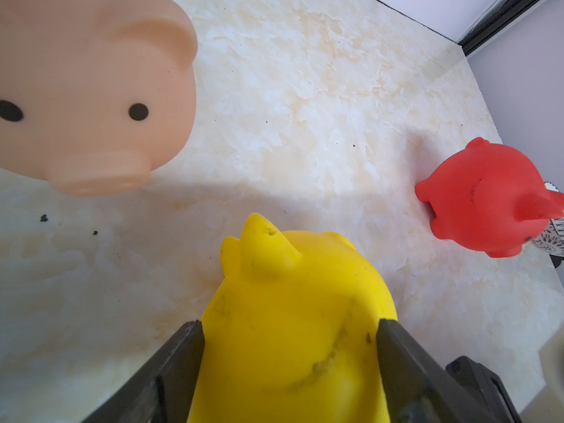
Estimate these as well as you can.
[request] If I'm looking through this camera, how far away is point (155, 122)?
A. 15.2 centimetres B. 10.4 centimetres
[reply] B
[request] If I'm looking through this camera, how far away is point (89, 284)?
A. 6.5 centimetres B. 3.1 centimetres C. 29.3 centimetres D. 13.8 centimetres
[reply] D
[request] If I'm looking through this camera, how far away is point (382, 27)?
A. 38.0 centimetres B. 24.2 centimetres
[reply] A
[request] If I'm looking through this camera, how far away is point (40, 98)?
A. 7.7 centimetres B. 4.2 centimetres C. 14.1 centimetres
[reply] A
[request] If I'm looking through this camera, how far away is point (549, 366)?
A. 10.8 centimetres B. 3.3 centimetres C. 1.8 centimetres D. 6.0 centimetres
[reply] A
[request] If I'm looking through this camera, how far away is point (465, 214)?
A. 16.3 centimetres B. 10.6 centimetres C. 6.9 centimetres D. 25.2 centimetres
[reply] D
